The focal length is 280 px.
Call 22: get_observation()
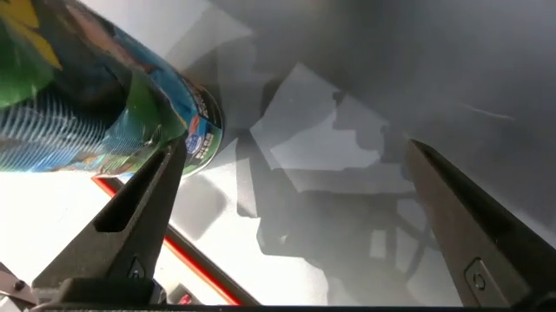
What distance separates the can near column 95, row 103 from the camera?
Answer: 0.082 meters
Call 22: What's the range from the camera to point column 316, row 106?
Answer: 0.193 meters
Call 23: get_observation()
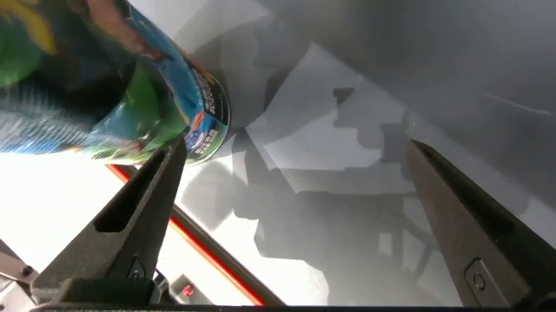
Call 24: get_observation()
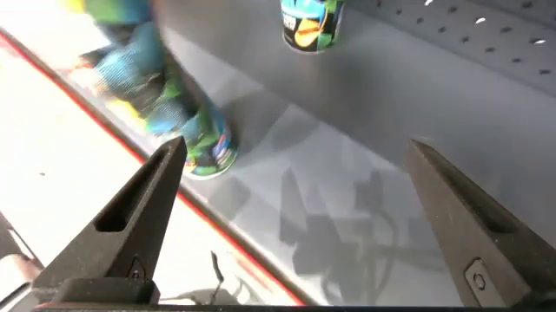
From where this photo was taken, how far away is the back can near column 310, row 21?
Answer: 0.300 meters
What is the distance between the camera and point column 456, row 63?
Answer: 0.305 meters
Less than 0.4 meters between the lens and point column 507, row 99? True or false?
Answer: True
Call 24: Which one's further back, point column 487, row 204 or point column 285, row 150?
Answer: Point column 285, row 150
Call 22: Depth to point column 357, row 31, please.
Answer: 0.198 meters
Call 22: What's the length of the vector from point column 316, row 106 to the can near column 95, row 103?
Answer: 0.137 meters
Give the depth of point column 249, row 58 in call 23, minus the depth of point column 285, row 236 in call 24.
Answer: -0.060 meters
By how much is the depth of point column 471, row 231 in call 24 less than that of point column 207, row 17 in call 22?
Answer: 0.132 meters
